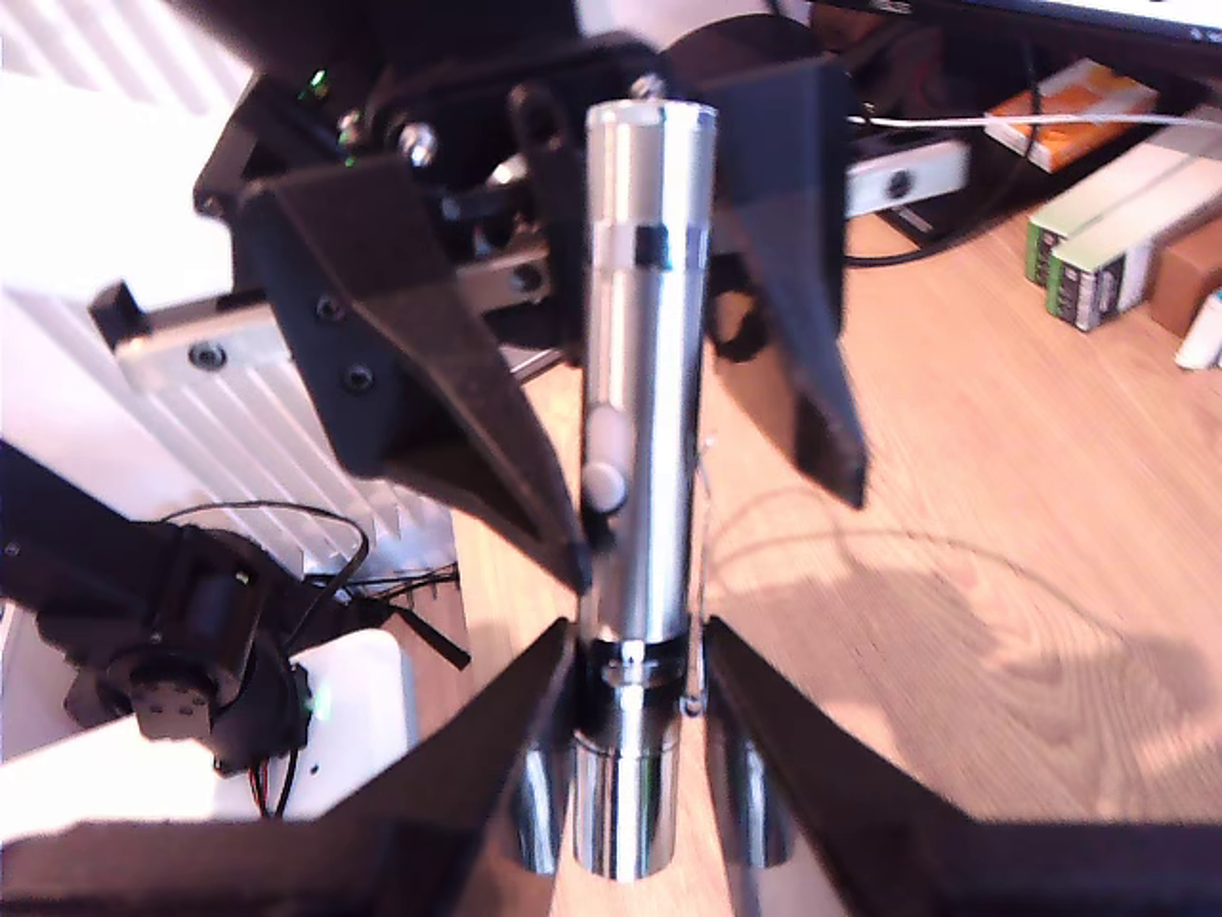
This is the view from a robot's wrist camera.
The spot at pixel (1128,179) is 0.053 m above the tabletop.
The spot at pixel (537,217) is 0.347 m above the tabletop.
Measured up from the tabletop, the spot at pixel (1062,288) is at 0.027 m.
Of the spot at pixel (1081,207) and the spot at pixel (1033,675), the spot at pixel (1081,207) is higher.
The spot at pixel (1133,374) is 0.000 m above the tabletop.
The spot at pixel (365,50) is 0.365 m above the tabletop.
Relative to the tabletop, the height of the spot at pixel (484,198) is 0.351 m.
